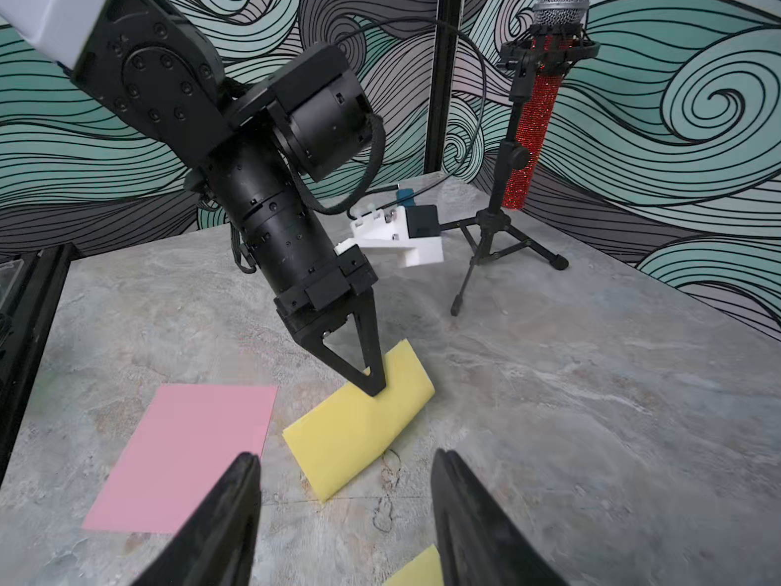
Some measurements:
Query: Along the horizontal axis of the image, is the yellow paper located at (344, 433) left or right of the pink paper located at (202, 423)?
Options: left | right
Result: right
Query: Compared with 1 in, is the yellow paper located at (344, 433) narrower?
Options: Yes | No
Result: No
